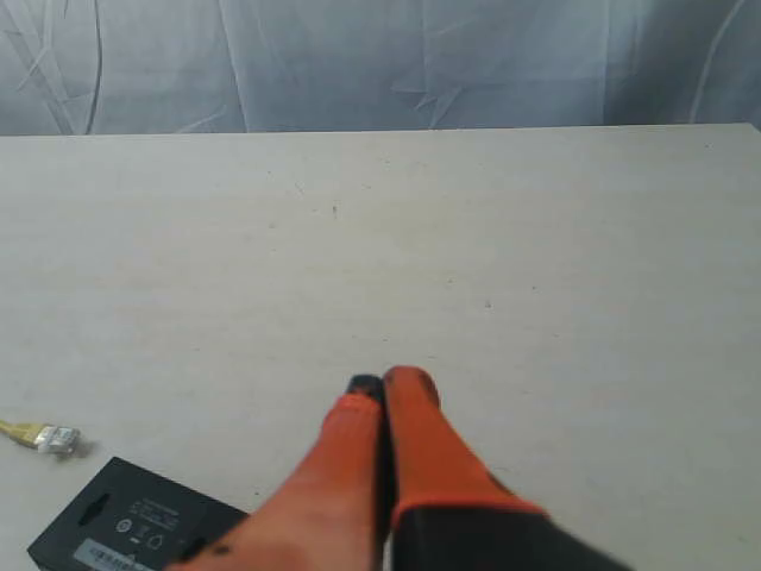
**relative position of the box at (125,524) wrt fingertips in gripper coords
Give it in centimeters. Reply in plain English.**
Travel 11.7 centimetres left, 13.4 centimetres down and 11.2 centimetres forward.

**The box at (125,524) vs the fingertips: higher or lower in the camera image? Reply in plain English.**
The box at (125,524) is lower in the camera image.

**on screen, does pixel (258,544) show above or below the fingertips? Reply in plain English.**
Pixel (258,544) appears below the fingertips in the frame.

